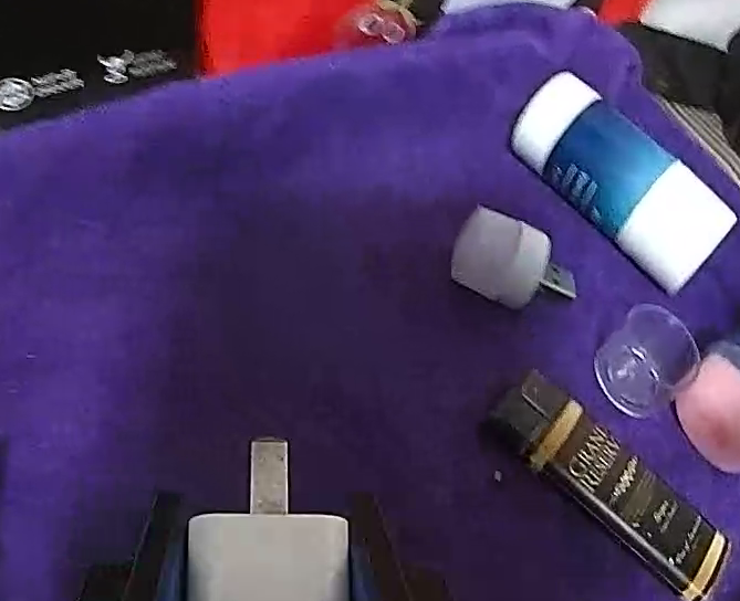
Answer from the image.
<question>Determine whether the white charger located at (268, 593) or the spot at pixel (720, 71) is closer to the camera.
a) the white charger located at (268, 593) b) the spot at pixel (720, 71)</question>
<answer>a) the white charger located at (268, 593)</answer>
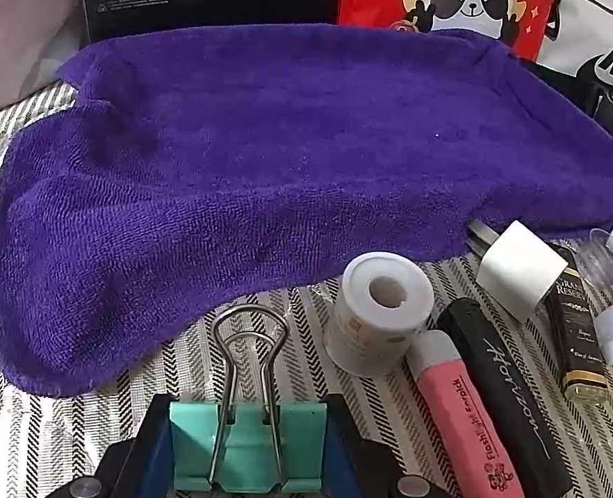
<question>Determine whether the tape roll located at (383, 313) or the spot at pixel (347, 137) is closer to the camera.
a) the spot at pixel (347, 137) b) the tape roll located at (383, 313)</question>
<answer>b) the tape roll located at (383, 313)</answer>
